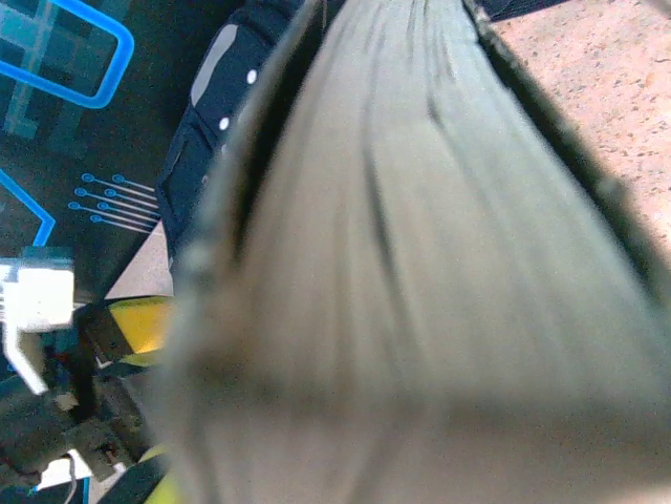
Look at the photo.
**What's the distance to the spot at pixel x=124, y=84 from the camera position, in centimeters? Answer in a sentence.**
The distance between the lens and the spot at pixel x=124, y=84 is 53.4 cm.

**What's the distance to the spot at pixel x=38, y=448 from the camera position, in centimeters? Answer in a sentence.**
The distance between the lens and the spot at pixel x=38, y=448 is 23.3 cm.

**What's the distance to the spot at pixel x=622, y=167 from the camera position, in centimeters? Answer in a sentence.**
The distance between the lens and the spot at pixel x=622, y=167 is 21.7 cm.

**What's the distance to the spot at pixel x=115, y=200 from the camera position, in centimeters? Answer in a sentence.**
The distance between the lens and the spot at pixel x=115, y=200 is 69.1 cm.

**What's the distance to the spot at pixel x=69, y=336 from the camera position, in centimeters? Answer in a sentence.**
The distance between the lens and the spot at pixel x=69, y=336 is 27.1 cm.

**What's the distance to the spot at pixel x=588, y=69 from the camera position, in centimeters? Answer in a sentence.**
The distance between the lens and the spot at pixel x=588, y=69 is 24.0 cm.

